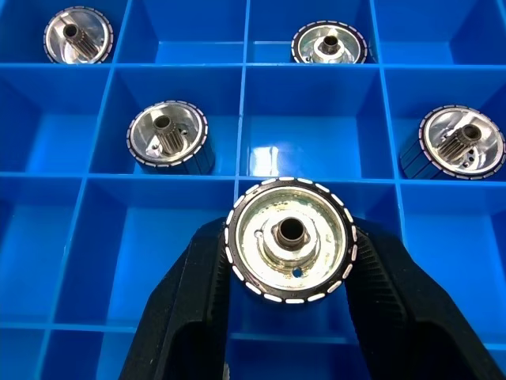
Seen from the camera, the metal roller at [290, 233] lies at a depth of 8.6cm.
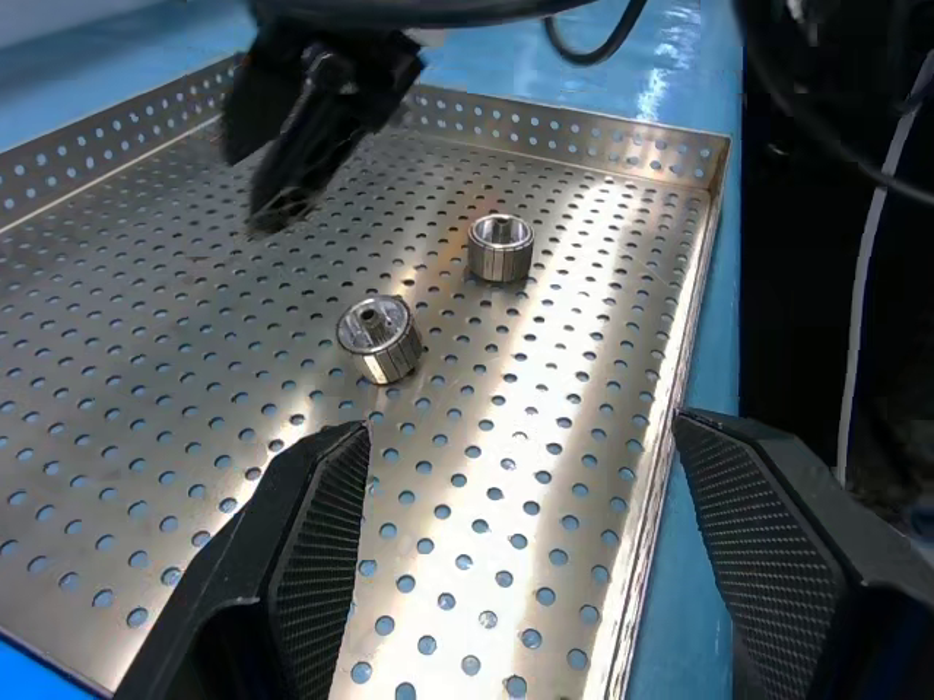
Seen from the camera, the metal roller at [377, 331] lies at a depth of 25.4cm.
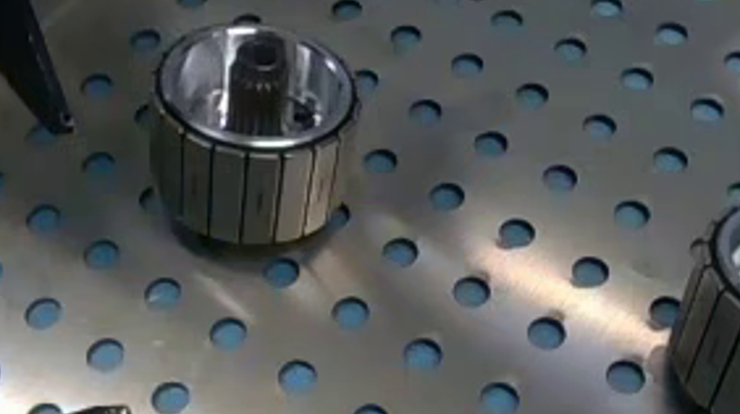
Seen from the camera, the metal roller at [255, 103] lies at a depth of 18.8cm.
